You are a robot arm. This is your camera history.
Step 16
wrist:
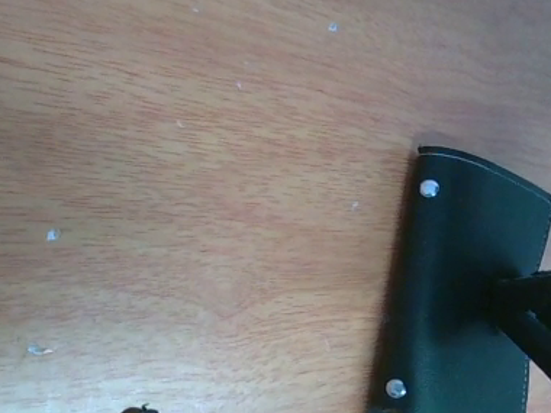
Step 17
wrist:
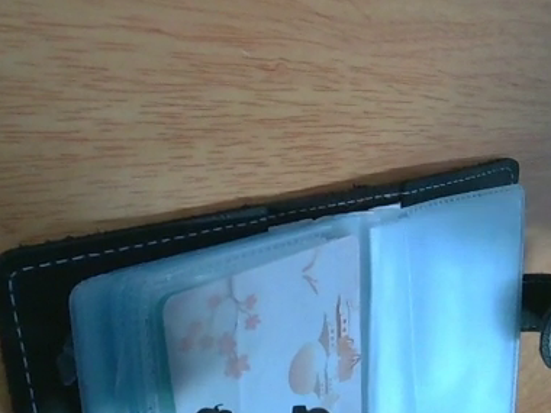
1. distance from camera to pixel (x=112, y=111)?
approx. 4.1 in
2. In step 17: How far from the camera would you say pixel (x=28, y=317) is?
approx. 3.8 in
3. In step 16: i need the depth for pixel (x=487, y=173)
approx. 8.5 in
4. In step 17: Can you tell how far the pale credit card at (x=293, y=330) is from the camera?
approx. 4.9 in
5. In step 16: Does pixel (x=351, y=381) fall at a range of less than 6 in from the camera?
no
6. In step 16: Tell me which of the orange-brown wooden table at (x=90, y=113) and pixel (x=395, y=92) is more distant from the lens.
pixel (x=395, y=92)
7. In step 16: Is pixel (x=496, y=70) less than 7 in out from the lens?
no
